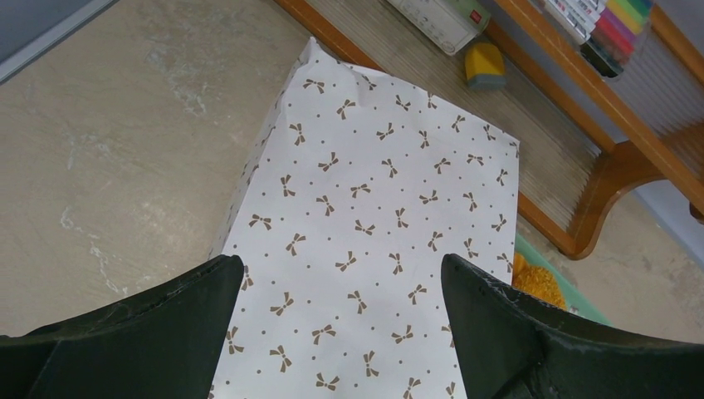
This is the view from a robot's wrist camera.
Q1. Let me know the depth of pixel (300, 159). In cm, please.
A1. ~28.9 cm

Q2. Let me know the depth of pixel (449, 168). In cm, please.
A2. ~33.2 cm

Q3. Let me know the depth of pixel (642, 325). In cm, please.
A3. ~50.6 cm

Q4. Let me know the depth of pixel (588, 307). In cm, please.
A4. ~46.3 cm

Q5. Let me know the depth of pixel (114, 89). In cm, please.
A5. ~31.4 cm

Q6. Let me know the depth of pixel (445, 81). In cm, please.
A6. ~43.8 cm

